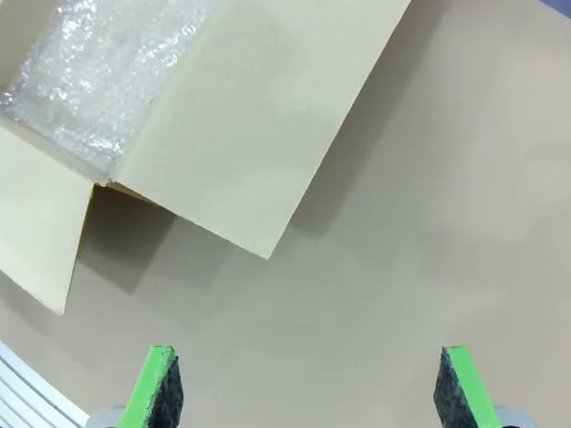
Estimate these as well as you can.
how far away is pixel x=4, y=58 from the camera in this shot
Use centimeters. 41.6 centimeters
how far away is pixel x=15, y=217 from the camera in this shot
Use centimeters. 33.8 centimeters
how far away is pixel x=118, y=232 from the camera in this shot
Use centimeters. 42.1 centimeters
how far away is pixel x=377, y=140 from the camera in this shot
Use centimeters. 39.7 centimeters
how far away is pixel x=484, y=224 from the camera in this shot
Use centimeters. 37.3 centimeters
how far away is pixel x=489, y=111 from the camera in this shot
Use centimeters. 38.5 centimeters
